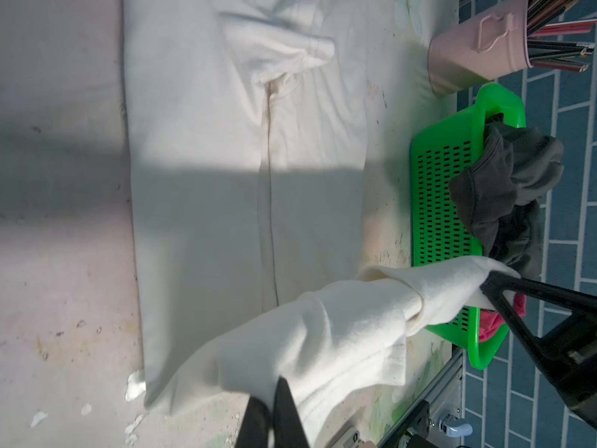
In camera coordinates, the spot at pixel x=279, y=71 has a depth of 24.0 centimetres.
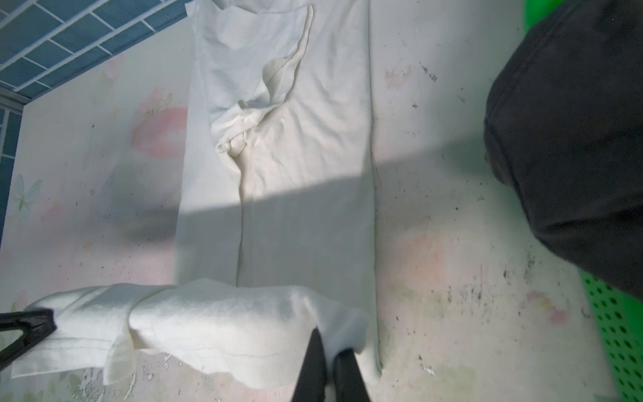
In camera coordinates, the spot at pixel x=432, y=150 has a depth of 22.1 centimetres.
